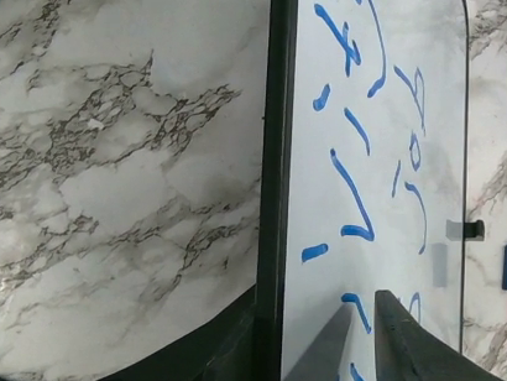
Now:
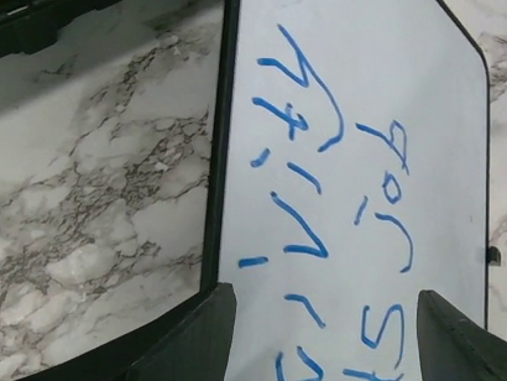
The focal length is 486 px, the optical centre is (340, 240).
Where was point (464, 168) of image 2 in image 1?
[451, 128]
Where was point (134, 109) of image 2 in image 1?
[57, 52]
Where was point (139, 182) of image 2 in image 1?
[67, 143]
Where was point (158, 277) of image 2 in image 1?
[97, 258]
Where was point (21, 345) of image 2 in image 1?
out of view
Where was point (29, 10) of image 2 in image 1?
out of view
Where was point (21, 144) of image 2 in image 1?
out of view
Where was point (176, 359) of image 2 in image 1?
on the gripper
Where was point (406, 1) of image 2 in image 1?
out of view
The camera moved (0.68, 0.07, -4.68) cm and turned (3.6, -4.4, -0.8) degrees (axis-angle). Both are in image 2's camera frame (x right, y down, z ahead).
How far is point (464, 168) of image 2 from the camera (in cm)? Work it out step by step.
In image 1: (451, 128)
Lens distortion: small
With the camera's turn undone = (451, 128) rotated by (-3.6, 4.4, 0.8) degrees = (491, 160)
Shift in x = 491 - 464 = 27 px
Pixels from centre = 491 - 340 = 151 px
Depth = (focal length * move right - pixels from centre * move ahead) / shift = (486 * 0.68 - 151 * (-4.68)) / 27 = (330.48 - (-706.68)) / 27 = 1037.16 / 27 = 38.4 cm
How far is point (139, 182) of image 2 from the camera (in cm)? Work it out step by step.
In image 1: (67, 143)
Lens distortion: small
With the camera's turn undone = (67, 143) rotated by (-3.6, 4.4, 0.8) degrees = (118, 174)
Shift in x = 118 - 139 = -21 px
Pixels from centre = 118 - 340 = -222 px
Depth = (focal length * move right - pixels from centre * move ahead) / shift = (486 * 0.68 - (-222) * (-4.68)) / (-21) = (330.48 - 1038.96) / (-21) = -708.48 / (-21) = 33.7 cm
